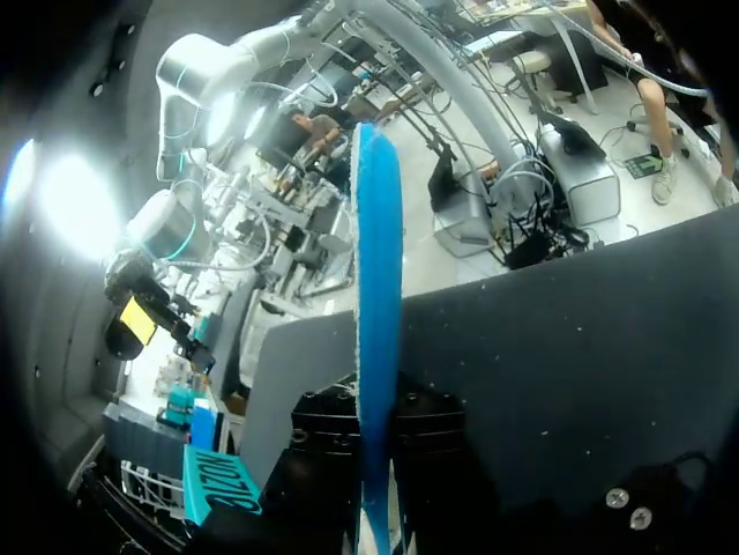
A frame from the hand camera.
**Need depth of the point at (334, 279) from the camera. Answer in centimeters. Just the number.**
196.1

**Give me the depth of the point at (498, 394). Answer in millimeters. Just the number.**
157

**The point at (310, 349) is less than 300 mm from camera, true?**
no

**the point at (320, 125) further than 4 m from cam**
no

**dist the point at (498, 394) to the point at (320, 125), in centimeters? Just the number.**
247.2

